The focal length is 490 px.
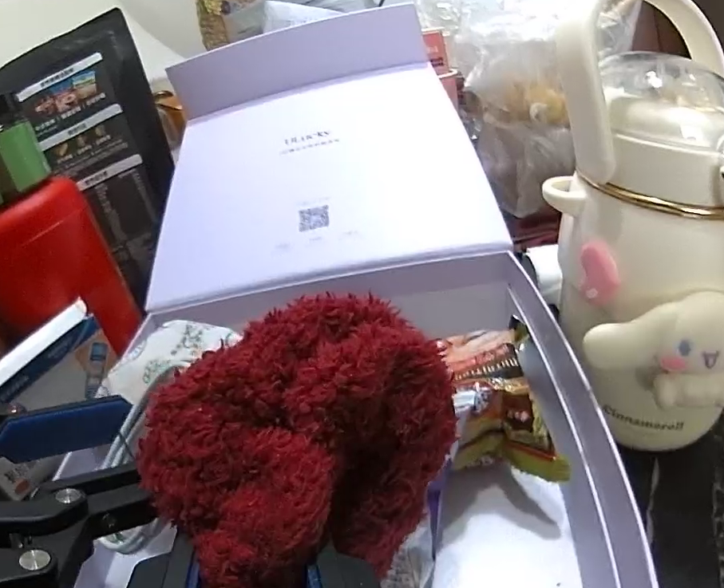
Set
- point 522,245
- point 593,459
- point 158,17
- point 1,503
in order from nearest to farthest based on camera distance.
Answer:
point 1,503, point 593,459, point 522,245, point 158,17

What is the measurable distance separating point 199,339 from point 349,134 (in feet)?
0.693

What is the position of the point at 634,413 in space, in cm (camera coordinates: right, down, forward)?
(11.9, 4.3, 18.3)

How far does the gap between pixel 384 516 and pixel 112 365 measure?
0.814 ft

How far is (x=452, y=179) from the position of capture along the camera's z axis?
0.302m

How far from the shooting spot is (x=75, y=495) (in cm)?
9.9

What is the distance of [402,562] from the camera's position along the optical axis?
14.2cm

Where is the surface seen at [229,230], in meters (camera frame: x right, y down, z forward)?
(-0.084, -0.043, 0.311)

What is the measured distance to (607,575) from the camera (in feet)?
0.428

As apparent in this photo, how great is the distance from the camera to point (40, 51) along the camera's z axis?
0.327 meters

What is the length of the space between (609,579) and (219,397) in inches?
5.43

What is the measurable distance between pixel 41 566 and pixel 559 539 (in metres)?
0.183

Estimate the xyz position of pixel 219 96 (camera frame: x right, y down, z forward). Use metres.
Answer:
(-0.117, -0.182, 0.407)

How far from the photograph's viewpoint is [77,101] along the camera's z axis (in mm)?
348

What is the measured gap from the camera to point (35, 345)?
0.245m

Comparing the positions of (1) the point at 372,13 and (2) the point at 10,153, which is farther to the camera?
(1) the point at 372,13

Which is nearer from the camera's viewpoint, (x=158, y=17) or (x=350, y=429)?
(x=350, y=429)

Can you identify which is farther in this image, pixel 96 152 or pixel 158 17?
pixel 158 17

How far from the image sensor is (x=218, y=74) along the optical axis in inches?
15.51

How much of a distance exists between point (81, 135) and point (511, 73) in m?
0.354

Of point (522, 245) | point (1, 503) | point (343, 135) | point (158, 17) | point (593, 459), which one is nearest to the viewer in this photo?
point (1, 503)

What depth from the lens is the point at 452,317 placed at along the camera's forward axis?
0.943ft

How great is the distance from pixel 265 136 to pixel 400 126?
0.344 ft
